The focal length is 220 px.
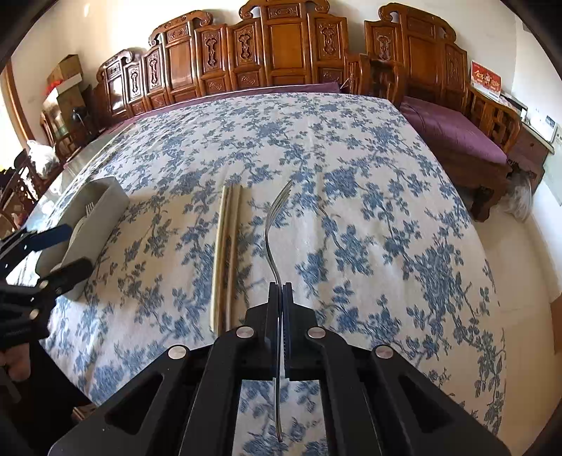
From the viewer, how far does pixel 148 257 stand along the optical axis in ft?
0.759

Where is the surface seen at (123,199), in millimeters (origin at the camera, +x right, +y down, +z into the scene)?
(-260, -63, 289)

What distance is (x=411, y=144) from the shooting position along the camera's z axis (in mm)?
338

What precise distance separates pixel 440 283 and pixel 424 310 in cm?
3.8

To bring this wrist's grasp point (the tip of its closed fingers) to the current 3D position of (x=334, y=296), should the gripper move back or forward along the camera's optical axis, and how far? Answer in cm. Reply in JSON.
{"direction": "forward", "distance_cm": 5.5}

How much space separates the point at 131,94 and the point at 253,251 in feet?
6.093

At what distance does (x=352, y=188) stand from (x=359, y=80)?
0.584 metres

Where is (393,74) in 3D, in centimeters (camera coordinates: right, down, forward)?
(40.6, -57.7, 52.5)

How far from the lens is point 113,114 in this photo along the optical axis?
124.0 cm

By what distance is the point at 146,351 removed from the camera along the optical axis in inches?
6.32

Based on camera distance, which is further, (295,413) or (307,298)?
(307,298)

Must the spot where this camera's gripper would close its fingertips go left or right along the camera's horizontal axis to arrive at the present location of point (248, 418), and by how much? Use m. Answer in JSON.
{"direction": "left", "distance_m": 0.026}

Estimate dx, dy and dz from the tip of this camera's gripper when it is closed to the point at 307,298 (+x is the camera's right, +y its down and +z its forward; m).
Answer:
(0.023, 0.018, 0.056)

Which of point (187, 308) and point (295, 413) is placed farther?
point (187, 308)

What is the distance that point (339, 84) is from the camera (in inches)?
38.05

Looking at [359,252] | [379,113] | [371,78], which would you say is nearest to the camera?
[359,252]

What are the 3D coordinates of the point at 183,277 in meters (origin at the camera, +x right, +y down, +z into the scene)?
(-0.102, 0.043, 0.211)

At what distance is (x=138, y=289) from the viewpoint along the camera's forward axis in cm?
20.4

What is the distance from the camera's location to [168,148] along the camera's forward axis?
412 mm

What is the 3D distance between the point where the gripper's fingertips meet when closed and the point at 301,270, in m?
0.077

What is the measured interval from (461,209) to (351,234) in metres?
0.191

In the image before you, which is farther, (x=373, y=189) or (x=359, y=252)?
(x=373, y=189)

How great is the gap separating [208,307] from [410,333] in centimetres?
18.6

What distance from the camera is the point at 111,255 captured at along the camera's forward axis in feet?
0.785

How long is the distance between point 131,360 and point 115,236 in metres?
0.194

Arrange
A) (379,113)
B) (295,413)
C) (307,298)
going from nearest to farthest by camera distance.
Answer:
1. (295,413)
2. (307,298)
3. (379,113)

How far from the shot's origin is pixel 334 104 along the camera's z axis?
1.567ft
